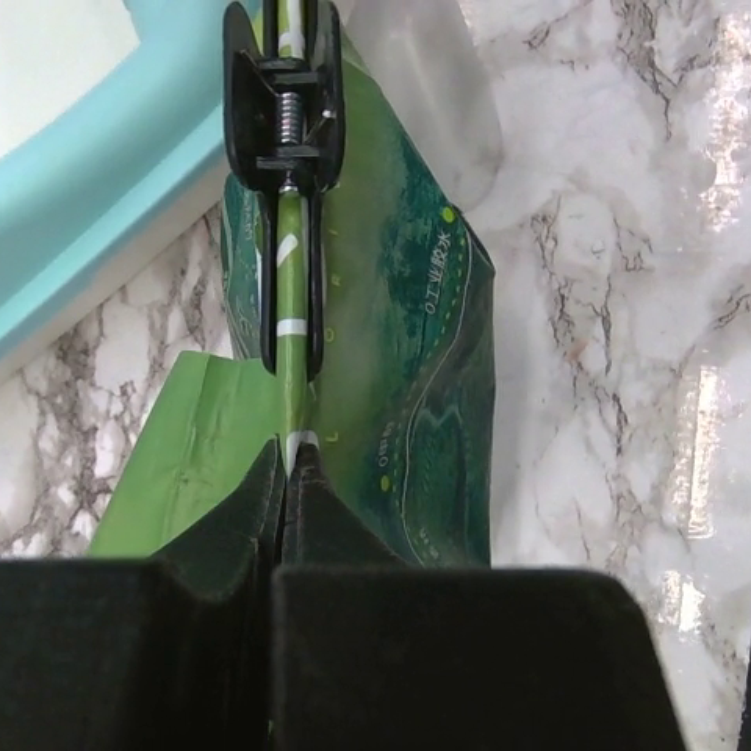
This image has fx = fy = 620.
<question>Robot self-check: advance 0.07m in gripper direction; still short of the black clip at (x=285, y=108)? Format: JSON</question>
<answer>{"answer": false}</answer>
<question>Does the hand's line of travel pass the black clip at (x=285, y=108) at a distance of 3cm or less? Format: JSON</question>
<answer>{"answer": false}</answer>
